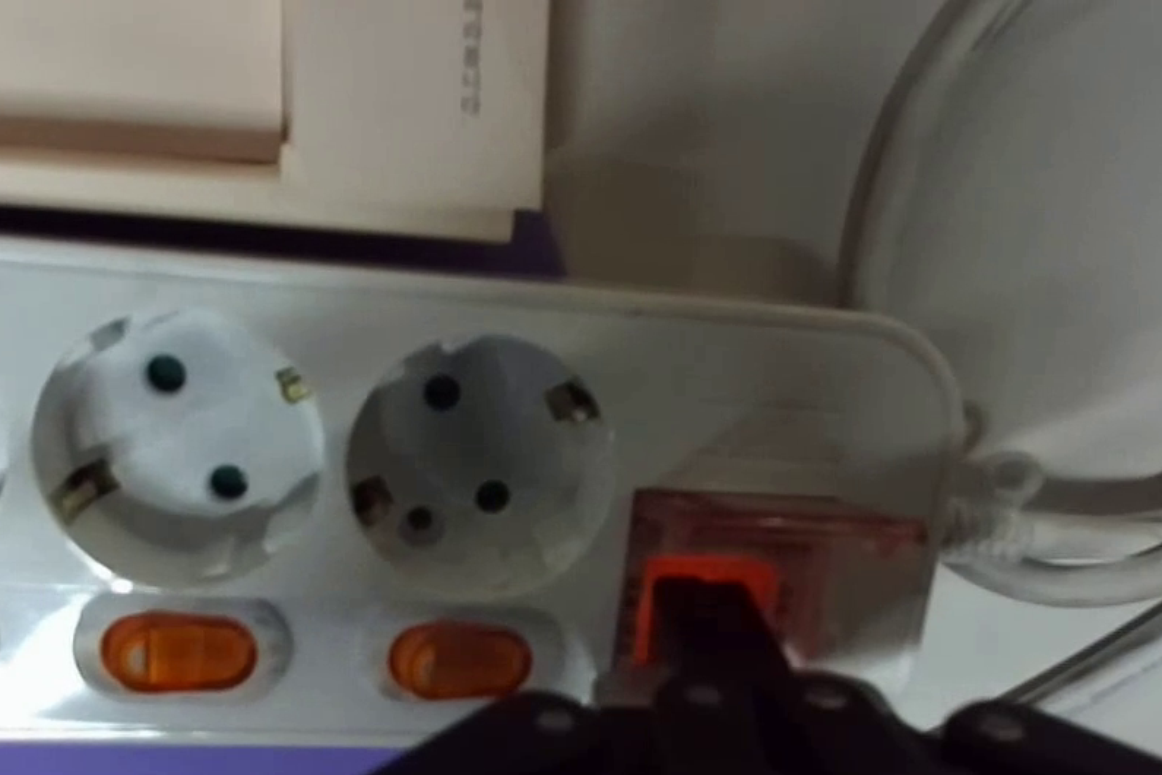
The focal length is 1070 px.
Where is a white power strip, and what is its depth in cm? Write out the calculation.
Position in the image: (627, 392)
Endpoints: (259, 740), (267, 263)
Apparent size = sqrt((267 - 259)**2 + (740 - 263)**2) = 477 px
True size ~ 7.2 cm
Distance from the camera = focal length * true size / apparent size = 1070 * 7.2 / 477 = 16.2 cm
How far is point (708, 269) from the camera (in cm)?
19.6
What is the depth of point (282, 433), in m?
0.168
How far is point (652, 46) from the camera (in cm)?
18.3
